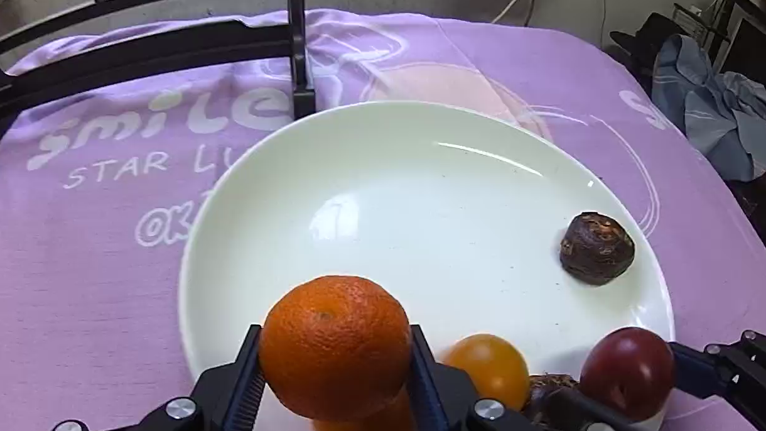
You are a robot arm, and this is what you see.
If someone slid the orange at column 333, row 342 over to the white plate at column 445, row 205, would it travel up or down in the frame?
up
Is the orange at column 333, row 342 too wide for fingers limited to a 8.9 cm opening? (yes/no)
no
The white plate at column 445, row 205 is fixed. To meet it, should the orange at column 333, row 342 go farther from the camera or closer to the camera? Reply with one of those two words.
farther
